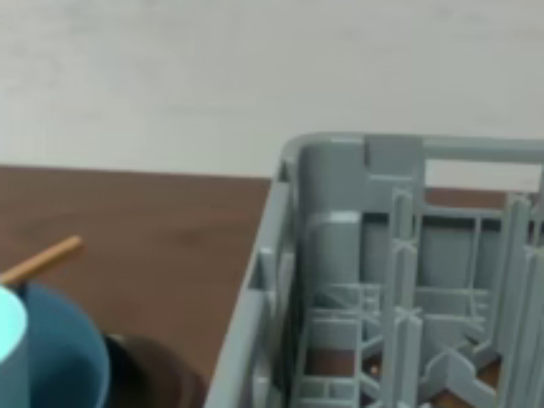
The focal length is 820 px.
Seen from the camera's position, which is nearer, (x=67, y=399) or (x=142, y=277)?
(x=67, y=399)

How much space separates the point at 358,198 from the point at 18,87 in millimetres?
311

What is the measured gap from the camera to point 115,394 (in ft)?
1.266

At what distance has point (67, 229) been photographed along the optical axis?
0.552 meters

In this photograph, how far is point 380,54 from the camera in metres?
0.577

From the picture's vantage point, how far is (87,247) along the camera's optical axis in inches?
20.85

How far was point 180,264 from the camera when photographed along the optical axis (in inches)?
19.97

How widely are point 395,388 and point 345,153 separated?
12.7 cm

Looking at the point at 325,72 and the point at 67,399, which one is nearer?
the point at 67,399

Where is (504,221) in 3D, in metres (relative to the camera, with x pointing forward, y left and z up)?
(0.410, -0.118, -0.009)

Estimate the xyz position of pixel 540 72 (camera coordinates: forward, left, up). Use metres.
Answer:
(0.565, -0.184, 0.089)

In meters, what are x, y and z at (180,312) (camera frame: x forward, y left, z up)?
(0.455, 0.050, -0.061)

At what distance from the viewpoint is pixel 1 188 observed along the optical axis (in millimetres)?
614

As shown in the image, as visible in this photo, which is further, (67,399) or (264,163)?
(264,163)

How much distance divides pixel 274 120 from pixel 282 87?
0.025 metres

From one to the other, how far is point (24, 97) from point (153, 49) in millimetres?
107

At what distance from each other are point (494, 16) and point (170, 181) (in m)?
0.257

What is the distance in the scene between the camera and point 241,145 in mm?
620

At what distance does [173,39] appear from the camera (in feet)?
1.951

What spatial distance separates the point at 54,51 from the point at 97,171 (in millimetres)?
91

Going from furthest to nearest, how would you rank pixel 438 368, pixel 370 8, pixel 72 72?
1. pixel 72 72
2. pixel 370 8
3. pixel 438 368

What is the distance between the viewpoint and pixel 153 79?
60.8cm

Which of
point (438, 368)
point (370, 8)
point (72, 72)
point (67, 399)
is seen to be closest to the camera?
point (67, 399)
